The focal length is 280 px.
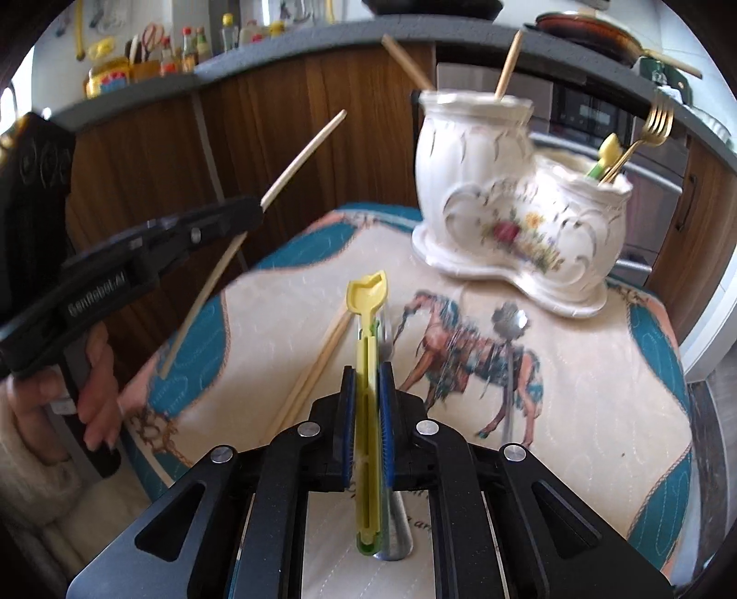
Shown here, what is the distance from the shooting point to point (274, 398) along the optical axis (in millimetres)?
167

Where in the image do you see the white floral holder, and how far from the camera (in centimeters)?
[516, 208], 16.3 centimeters

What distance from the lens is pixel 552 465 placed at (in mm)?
115

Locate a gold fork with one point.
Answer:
[650, 133]

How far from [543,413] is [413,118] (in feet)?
1.443

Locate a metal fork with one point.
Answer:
(391,507)

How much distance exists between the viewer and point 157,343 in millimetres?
428

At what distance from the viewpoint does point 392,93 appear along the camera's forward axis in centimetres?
37.1

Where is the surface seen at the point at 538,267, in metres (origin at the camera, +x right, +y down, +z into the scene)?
(0.122, -0.027, 0.177)

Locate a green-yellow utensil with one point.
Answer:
(606, 157)

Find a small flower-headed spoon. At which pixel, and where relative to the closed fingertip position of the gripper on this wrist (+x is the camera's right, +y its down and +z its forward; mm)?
(510, 349), offset (98, -5, 51)

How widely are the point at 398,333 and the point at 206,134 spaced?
23.28 inches

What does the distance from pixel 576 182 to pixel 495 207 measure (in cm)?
5.9

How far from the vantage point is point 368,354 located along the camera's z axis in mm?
128

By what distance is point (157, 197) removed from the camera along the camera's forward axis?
0.386 metres

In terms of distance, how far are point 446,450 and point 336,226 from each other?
11.06 inches

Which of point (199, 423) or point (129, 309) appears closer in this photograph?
point (199, 423)

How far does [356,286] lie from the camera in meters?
0.157

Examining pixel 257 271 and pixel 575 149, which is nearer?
pixel 257 271

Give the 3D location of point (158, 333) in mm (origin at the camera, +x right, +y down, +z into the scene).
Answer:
(-399, 55, 429)

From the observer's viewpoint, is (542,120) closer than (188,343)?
No

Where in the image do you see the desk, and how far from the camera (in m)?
(599, 414), 0.129 m

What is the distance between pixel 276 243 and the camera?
0.632 meters
